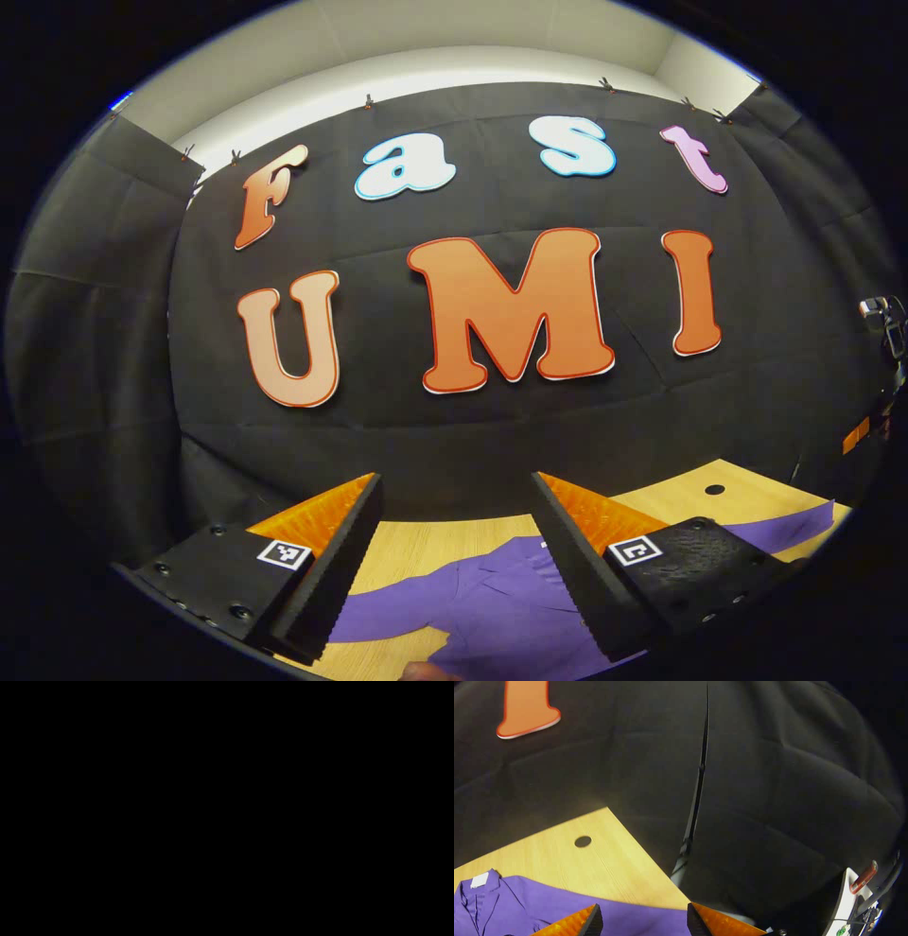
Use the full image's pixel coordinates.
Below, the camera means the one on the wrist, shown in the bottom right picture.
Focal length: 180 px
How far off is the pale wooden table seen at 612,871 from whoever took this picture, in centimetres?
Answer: ~37.6 cm
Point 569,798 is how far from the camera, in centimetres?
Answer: ~49.1 cm
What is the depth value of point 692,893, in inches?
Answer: ~39.5 in
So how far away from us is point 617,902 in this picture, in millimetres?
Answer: ~295 mm
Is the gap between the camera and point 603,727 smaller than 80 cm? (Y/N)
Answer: Y
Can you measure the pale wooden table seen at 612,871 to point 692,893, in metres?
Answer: ~0.802 m
